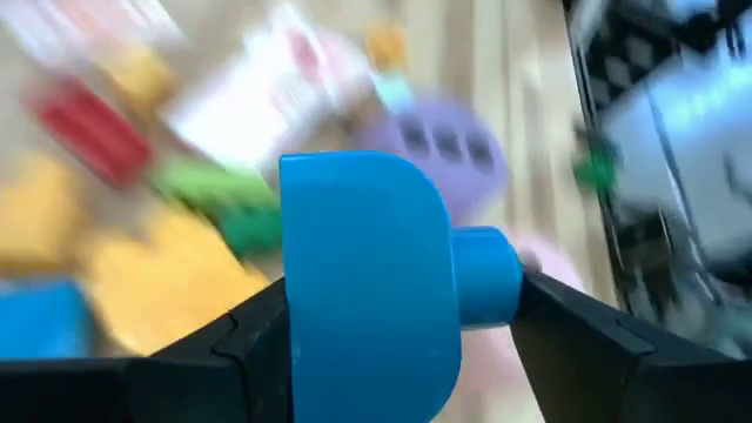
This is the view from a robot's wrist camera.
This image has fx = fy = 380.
Asked to hand over the right-hand one of the two as seen in the picture, which would you give, the blue plastic block at <370, 288> or the round stud?

The round stud

To widen the gap between the blue plastic block at <370, 288> and the round stud by moving only the round stud, should it be shoved left or right in the image?

Right

